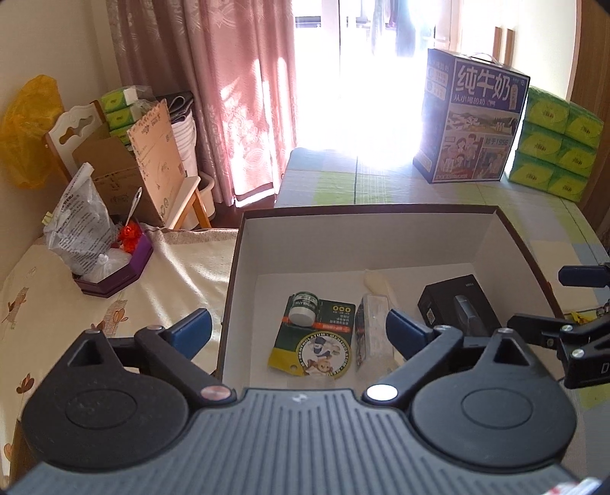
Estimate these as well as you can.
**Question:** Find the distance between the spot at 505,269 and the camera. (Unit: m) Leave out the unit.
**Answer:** 0.300

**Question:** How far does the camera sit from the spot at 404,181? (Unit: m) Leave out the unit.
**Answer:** 0.555

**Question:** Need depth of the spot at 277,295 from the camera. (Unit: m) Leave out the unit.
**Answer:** 0.371

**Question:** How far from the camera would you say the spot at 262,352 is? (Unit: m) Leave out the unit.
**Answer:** 0.313

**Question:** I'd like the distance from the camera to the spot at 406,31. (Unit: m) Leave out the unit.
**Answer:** 1.264

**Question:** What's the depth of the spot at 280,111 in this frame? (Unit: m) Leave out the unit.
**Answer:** 1.370

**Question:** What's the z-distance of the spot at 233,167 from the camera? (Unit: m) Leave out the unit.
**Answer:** 1.602

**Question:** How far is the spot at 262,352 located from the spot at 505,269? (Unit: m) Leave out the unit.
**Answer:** 0.328

